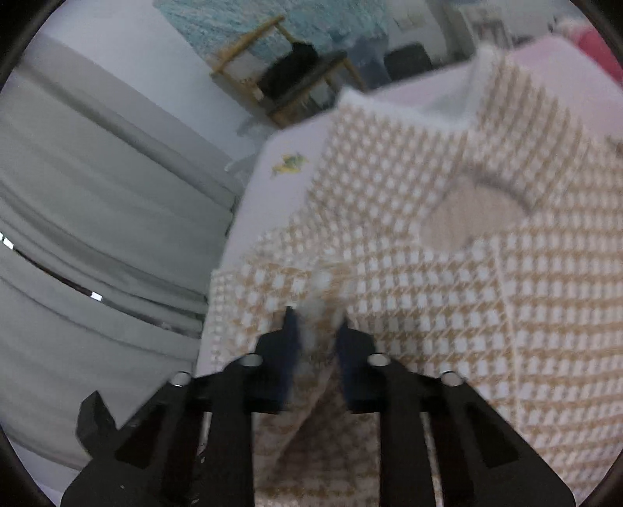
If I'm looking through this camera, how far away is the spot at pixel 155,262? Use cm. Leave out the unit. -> 100.0
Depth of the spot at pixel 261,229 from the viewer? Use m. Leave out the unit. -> 0.265
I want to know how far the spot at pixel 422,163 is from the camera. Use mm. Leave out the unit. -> 124
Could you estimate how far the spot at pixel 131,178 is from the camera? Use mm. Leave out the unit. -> 915
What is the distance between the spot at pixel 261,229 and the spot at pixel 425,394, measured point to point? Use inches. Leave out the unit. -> 9.3
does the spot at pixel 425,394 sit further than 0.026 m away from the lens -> yes
